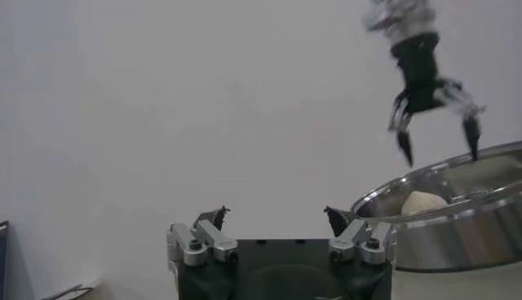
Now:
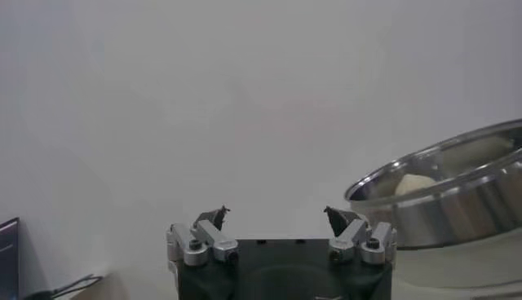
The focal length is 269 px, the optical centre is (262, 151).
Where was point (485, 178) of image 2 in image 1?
[502, 202]
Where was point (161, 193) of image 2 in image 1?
[159, 201]
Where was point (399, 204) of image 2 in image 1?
[409, 224]
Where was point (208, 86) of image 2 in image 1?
[211, 94]
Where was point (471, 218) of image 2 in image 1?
[487, 242]
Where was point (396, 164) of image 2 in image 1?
[403, 179]
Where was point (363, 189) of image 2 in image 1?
[369, 205]
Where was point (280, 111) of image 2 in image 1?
[284, 121]
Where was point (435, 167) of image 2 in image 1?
[445, 184]
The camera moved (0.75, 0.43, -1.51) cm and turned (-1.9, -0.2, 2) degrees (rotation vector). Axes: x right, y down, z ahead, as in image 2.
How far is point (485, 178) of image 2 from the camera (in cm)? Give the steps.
In image 1: (502, 202)
Lens distortion: small
Corrected for the turn = (502, 202) rotated by (1.9, 0.2, -2) degrees = (504, 185)
Parallax in x = 504 − 485 = 19 px
Pixels from centre = 504 − 262 = 242 px
Depth = (focal length × move right − pixels from centre × move ahead) ÷ parallax = (269 × 0.75 − 242 × (-1.51)) ÷ 19 = (201.75 − (-365.42)) ÷ 19 = 567.17 ÷ 19 = 29.9 cm
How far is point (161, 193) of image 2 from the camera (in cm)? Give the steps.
In image 1: (159, 201)
Lens distortion: small
Corrected for the turn = (159, 201) rotated by (1.9, 0.2, -2) degrees = (162, 195)
Parallax in y = 195 − 193 = 2 px, too small to triangulate
Estimated depth ≈ 69.8 cm
